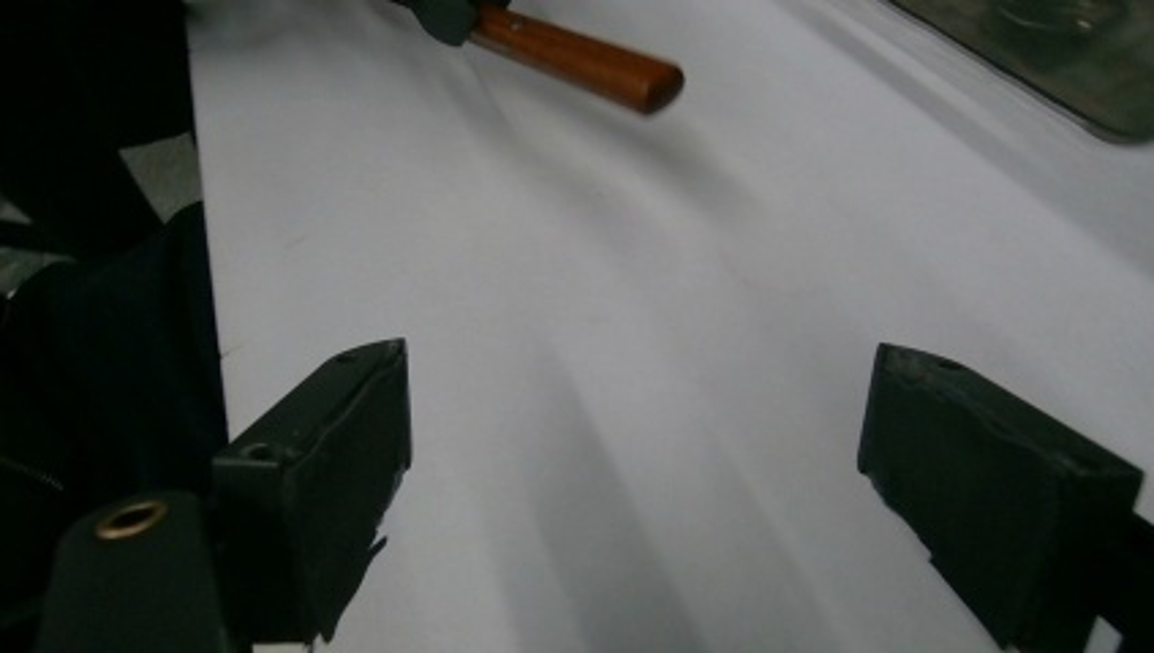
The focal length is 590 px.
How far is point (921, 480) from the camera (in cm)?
8.1
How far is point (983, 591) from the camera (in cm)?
7.1
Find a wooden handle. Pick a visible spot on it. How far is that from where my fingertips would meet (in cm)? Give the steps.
Where the fingertips would meet: at (622, 372), depth ≈ 11.2 cm
Wooden handle: at (586, 63), depth ≈ 16.7 cm
Ahead = object depth - fingertip depth = 16.7 - 11.2 = 5.5 cm
Right of the fingertips ≈ -0.6 cm
Down from the fingertips ≈ -8.3 cm
Straight-line distance = sqrt(ahead^2 + right^2 + down^2) = sqrt(5.5^2 + (-0.6)^2 + (-8.3)^2) = 10.0 cm
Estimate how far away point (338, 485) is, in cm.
7.1
